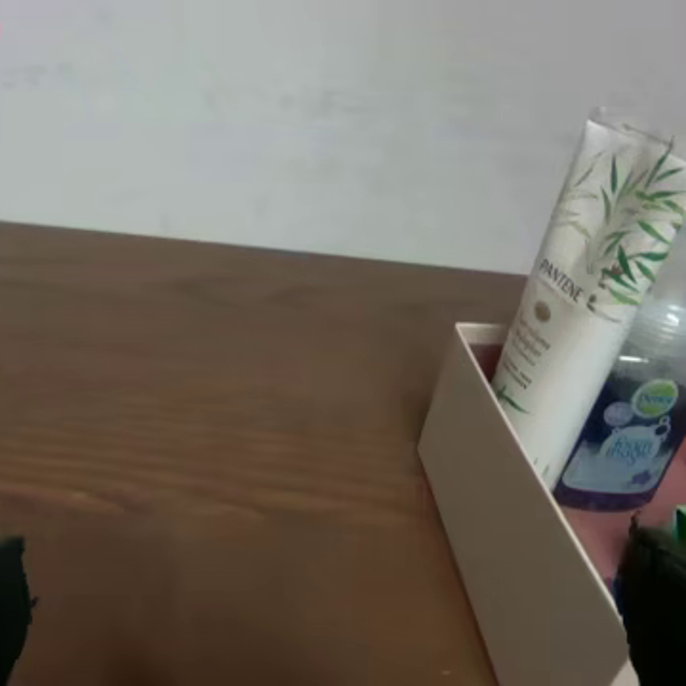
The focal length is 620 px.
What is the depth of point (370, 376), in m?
0.449
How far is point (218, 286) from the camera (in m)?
0.534
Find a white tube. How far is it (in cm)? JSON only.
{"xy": [639, 170], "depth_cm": 24.5}
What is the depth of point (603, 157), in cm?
26.2
